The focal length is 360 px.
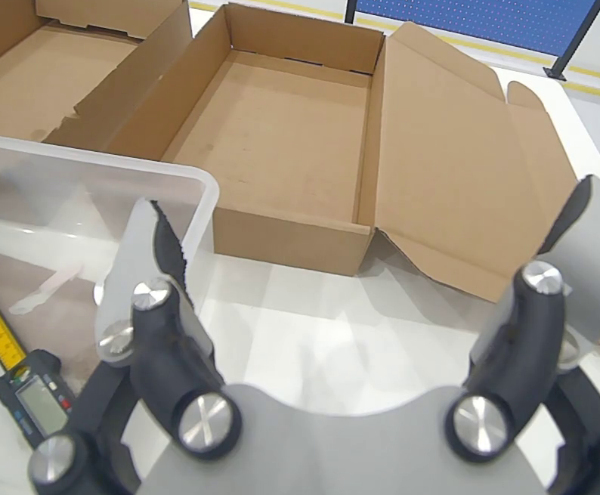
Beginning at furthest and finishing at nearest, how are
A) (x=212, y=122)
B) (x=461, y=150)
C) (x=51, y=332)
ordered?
1. (x=212, y=122)
2. (x=461, y=150)
3. (x=51, y=332)

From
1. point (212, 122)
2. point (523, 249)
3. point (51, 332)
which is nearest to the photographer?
point (51, 332)

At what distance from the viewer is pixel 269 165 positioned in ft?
1.22

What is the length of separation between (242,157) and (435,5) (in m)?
2.26

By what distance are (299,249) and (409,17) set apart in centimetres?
236.3

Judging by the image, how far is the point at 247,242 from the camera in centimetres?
29.7

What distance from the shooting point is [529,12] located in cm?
180.1

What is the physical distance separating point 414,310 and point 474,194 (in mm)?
122

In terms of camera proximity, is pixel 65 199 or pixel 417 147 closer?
pixel 65 199

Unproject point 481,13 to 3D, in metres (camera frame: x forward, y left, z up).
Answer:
(1.885, -1.114, 1.427)

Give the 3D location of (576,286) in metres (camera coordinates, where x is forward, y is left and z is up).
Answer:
(0.075, -0.061, -0.010)

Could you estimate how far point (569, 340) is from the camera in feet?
0.25

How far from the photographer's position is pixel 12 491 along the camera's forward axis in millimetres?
232

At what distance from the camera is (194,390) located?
74 millimetres

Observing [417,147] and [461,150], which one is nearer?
[417,147]

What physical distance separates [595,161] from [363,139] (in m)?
0.31

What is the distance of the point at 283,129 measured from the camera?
40.0cm

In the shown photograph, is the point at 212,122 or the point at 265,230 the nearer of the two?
the point at 265,230

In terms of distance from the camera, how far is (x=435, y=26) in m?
2.03

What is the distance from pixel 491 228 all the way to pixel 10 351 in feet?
1.21

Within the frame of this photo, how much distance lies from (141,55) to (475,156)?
1.210ft

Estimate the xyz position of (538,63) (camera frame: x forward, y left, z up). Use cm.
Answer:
(203.8, -158.5, 120.5)

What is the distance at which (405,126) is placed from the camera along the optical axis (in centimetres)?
32.9
